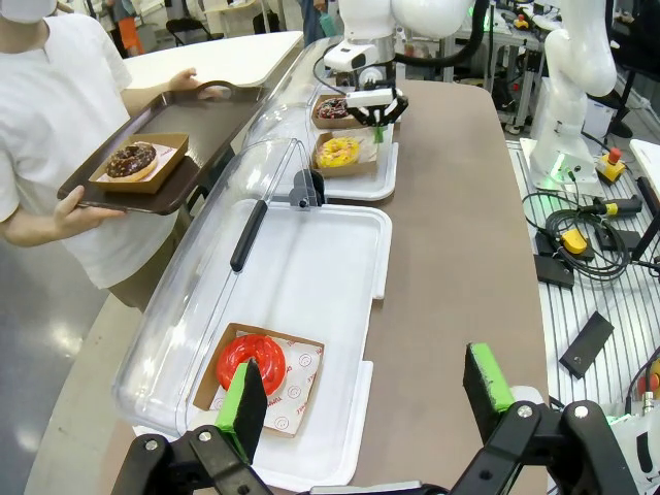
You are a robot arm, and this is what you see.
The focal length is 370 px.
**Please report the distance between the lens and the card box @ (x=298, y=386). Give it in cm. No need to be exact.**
Looks like 47 centimetres.

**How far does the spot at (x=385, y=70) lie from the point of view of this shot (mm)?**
About 579 millimetres.

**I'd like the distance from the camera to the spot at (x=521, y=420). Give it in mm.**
83 millimetres or so.

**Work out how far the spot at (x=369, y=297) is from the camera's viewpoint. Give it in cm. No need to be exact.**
About 53 centimetres.

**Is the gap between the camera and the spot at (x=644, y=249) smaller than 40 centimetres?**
Nope

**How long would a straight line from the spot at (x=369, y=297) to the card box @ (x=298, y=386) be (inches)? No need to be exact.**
Estimated: 6 inches.

